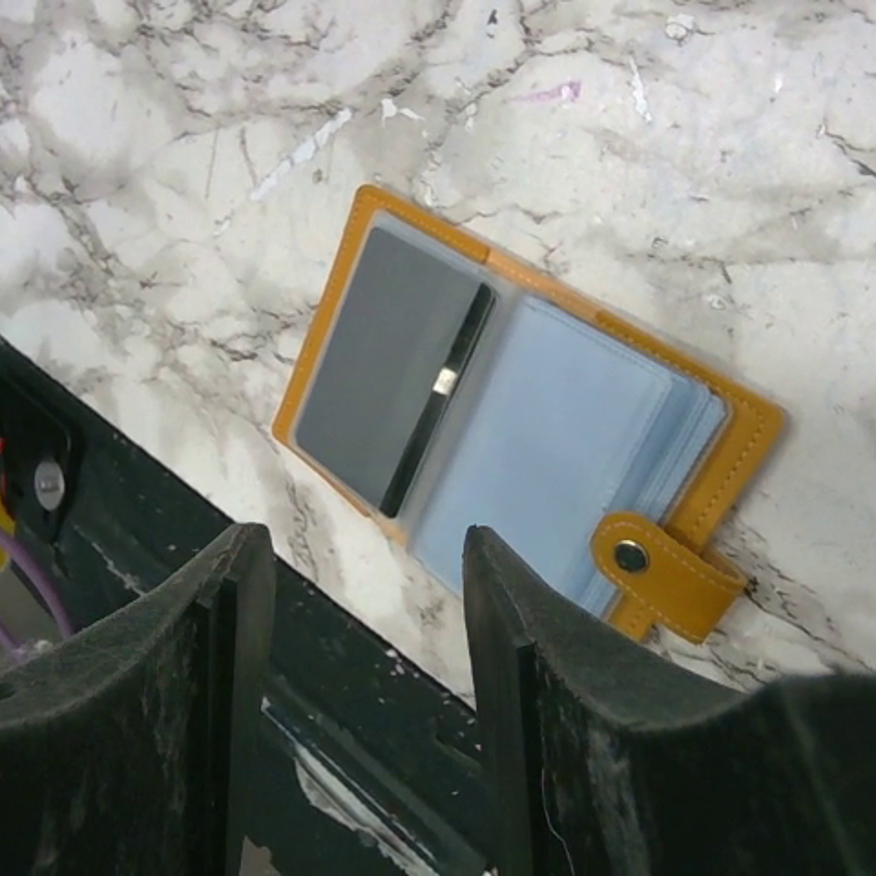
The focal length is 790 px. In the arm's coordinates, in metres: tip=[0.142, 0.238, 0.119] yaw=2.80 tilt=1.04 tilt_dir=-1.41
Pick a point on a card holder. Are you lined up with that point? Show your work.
Card holder: pixel (573, 438)
Spot straight below the gripper: (584, 506)
Offset right in the image ≈ -0.002 m
Offset up in the image ≈ 0.018 m
Image right, in the arm's axes = (cos(yaw), sin(yaw)) = (cos(2.80), sin(2.80)) = (-0.942, 0.335)
Image up, in the arm's axes = (-sin(yaw), cos(yaw)) = (-0.335, -0.942)
Move = offset right * image right + offset up * image up = -0.002 * (-0.942, 0.335) + 0.018 * (-0.335, -0.942) = (-0.004, -0.018) m
New position = tip + move = (0.142, 0.238) + (-0.004, -0.018) = (0.138, 0.220) m
Length of the move = sqrt((-0.004)^2 + (-0.018)^2) = 0.018 m
Lined up (within 0.02 m)? 0.018 < 0.02, so yes
